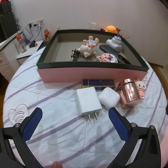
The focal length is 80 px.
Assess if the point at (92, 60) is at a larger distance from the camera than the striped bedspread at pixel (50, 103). Yes
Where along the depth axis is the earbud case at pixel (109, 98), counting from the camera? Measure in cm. 15.0 cm
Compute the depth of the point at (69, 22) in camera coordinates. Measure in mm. 821 mm
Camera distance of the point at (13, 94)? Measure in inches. 5.8 in
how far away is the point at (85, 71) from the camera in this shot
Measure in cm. 16.3 cm
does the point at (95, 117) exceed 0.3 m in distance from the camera No
